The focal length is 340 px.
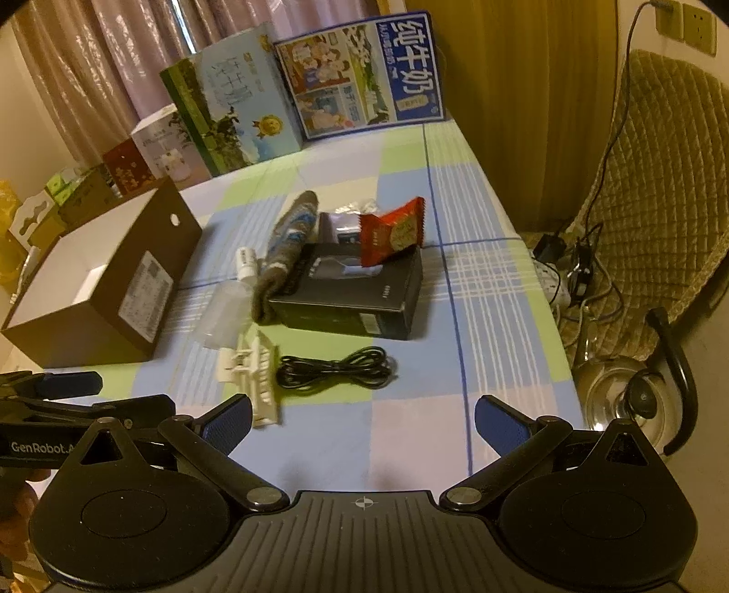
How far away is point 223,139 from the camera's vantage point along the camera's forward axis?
56.4cm

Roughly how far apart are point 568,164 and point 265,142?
2.456ft

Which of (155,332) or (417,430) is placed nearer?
(417,430)

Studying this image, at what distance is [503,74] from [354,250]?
0.59 m

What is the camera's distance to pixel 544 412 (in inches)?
8.95

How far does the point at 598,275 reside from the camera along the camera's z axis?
0.65 metres

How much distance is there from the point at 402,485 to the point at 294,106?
646mm

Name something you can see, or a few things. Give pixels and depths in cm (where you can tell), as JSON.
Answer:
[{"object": "coiled black cable", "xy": [335, 367]}, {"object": "red snack packet", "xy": [394, 232], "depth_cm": 28.1}]

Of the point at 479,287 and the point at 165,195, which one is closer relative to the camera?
the point at 479,287

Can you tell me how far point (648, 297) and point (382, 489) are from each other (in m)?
0.68

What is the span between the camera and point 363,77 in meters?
0.51

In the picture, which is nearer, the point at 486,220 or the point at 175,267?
the point at 486,220

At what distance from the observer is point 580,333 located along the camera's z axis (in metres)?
0.45

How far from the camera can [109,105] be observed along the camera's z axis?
3.580ft

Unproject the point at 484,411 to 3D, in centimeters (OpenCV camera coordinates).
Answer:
(4.5, 3.7, 11.9)

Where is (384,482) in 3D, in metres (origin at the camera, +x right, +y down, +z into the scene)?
(0.013, 0.123, 0.225)

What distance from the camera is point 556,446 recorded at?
0.234 ft

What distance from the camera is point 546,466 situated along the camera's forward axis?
0.225ft
